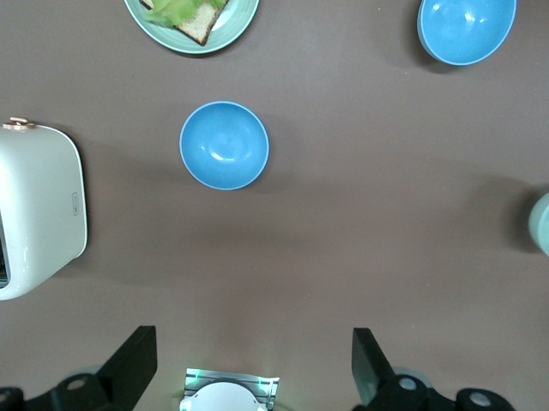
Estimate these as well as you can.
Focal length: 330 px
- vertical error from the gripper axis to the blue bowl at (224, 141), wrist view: up 139 millimeters
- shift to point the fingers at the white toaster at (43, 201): left 315 millimeters and up 47 millimeters
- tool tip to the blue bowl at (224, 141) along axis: 394 millimeters
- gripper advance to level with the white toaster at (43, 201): 297 millimeters
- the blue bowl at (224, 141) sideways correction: left 77 millimeters
